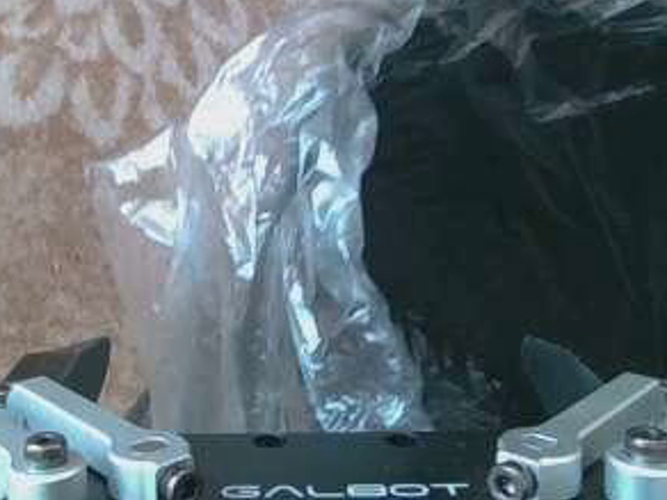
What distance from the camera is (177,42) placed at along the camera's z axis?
1.776 feet

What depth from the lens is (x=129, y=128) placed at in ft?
1.634

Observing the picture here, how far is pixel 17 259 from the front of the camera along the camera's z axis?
438mm

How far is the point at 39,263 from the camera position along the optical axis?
0.441 m

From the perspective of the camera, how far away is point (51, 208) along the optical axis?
0.458 m

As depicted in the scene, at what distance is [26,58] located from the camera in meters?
0.497
